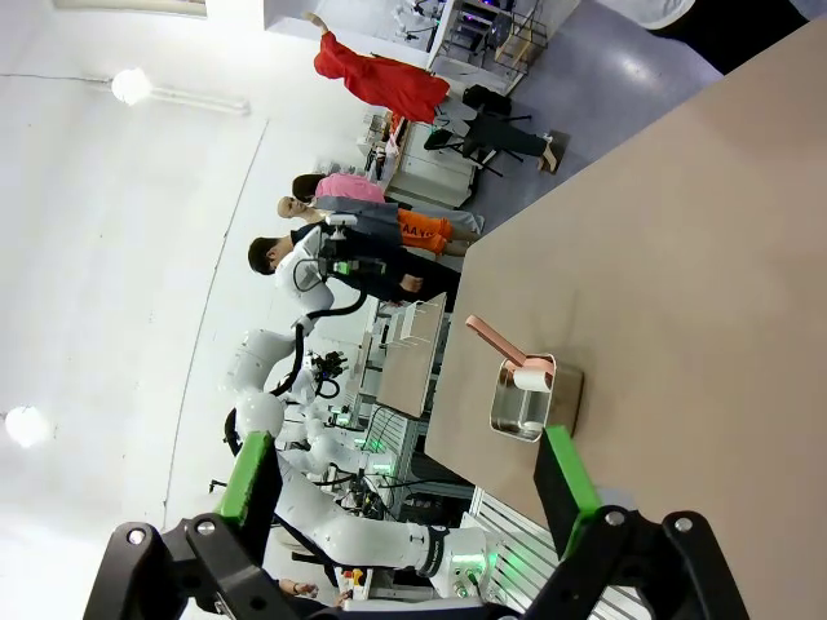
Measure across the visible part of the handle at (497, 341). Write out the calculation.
Physical size ≈ 10.8 cm
Edge pixels: (468, 317), (524, 363)
Size in the image = √((524 - 468)² + (363 - 317)²) = 72 px
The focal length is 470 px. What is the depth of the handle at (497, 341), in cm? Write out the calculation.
Depth = focal length × physical size / size in the image = 470 × 10.8 / 72 = 70.5 cm
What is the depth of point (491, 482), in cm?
81.4
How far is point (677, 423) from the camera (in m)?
0.438
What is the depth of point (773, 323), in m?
0.344
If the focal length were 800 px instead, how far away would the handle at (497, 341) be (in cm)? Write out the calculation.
Depth = focal length × physical size / size in the image = 800 × 10.8 / 72 = 120.0 cm
